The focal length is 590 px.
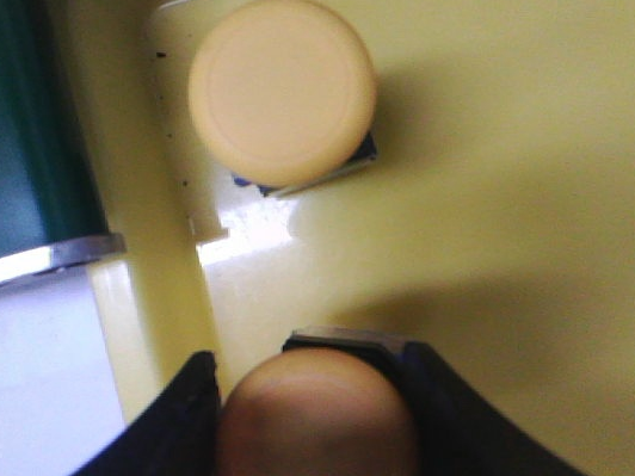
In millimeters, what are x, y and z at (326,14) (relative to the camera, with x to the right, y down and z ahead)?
(2, -47, 123)

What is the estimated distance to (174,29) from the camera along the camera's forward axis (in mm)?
200

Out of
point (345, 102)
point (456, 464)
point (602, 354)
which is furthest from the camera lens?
point (602, 354)

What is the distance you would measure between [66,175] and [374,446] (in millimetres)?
92

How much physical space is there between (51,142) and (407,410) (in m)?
0.098

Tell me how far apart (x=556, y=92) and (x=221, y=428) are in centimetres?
15.3

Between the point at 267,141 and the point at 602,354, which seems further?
the point at 602,354

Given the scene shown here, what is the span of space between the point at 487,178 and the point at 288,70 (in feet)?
0.314

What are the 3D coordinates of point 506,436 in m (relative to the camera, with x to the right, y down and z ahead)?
(0.025, 0.027, 0.080)

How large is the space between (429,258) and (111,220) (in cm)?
10.0

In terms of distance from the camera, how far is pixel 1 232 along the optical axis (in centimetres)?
13.2

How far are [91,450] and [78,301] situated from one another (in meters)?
0.051

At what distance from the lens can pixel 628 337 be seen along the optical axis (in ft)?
0.627

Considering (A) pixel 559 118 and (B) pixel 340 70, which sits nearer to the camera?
(B) pixel 340 70

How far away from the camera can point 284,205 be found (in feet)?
0.649

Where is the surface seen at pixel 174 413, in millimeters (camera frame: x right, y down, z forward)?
(-21, 26, 88)

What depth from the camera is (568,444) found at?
0.192 m

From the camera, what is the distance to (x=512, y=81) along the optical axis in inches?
7.58

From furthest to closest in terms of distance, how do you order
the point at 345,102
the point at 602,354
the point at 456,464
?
the point at 602,354
the point at 345,102
the point at 456,464

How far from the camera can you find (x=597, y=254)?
0.628 ft

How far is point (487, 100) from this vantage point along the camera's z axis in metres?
0.193

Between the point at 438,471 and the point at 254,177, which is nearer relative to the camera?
the point at 438,471

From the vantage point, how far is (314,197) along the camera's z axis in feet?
0.647
